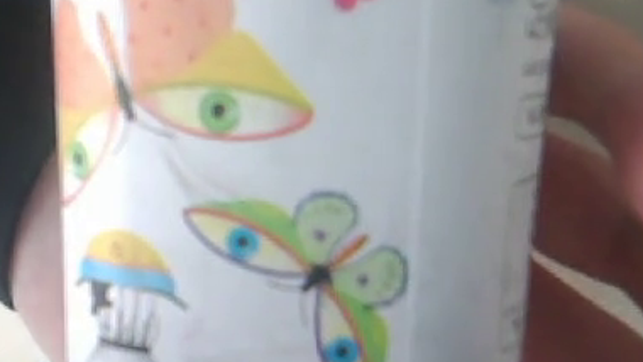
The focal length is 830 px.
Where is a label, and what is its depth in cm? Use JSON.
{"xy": [307, 38], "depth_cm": 7.4}
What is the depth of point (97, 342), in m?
0.089
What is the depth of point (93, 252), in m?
0.086
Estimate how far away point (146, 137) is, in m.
0.079
